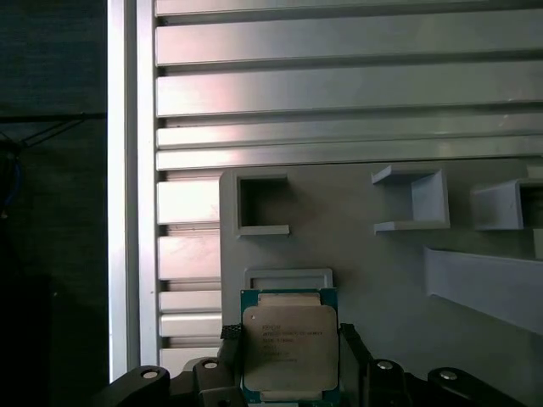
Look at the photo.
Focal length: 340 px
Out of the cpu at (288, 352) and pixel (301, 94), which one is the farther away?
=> pixel (301, 94)
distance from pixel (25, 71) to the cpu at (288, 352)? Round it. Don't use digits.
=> one hundred forty-two centimetres
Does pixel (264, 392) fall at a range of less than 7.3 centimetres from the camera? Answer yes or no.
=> no
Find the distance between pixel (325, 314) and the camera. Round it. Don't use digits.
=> fifteen centimetres
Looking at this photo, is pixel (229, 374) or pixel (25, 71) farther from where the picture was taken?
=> pixel (25, 71)
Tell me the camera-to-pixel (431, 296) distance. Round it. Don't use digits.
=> twenty-three centimetres
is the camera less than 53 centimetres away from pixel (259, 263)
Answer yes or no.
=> yes
